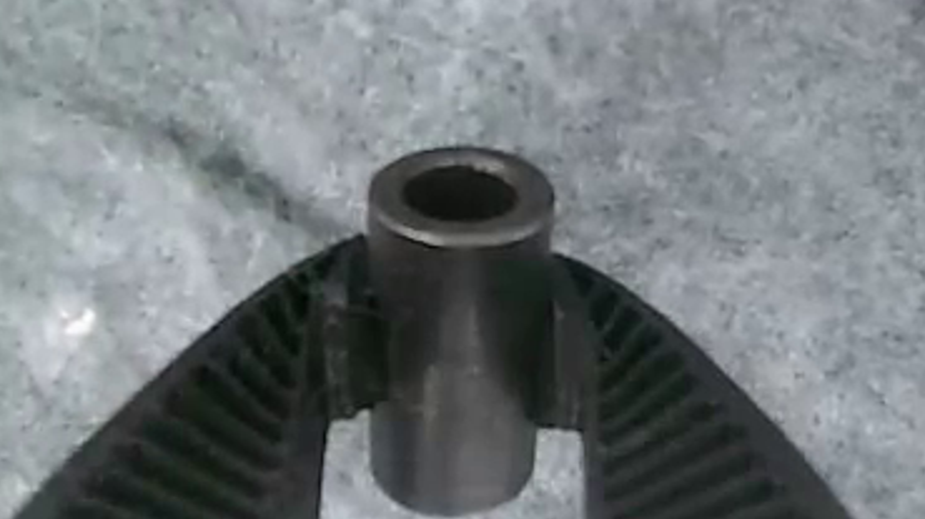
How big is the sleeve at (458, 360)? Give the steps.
Real size ≈ 3.9 cm
Endpoints: (445, 149), (469, 512)
Size in pixels = sqrt((469 - 445)^2 + (512 - 149)^2) = 364 px
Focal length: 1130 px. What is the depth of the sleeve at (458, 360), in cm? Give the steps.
Depth = focal length * real size / size in pixels = 1130 * 3.9 / 364 = 12.1 cm
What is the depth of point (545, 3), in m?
0.146
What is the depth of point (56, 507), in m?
0.086
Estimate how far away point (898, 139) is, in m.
0.150
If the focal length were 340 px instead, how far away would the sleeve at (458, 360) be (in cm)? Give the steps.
Depth = focal length * real size / size in pixels = 340 * 3.9 / 364 = 3.6 cm
